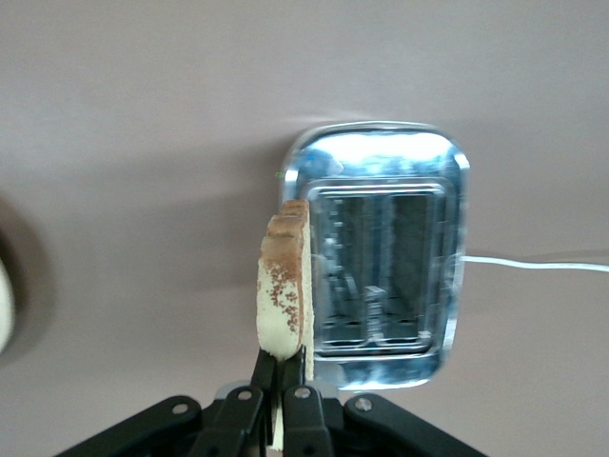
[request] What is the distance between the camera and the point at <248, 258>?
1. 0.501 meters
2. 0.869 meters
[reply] 1. 0.501 meters
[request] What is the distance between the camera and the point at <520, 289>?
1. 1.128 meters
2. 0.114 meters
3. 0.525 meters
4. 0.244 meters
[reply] 3. 0.525 meters
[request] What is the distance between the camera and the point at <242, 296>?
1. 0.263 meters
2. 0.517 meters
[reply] 2. 0.517 meters
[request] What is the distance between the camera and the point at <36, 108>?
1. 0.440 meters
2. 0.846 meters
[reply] 1. 0.440 meters
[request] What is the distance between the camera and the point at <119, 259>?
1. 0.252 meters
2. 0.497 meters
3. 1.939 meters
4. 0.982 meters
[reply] 2. 0.497 meters
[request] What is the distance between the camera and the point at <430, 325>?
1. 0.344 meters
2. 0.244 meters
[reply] 1. 0.344 meters
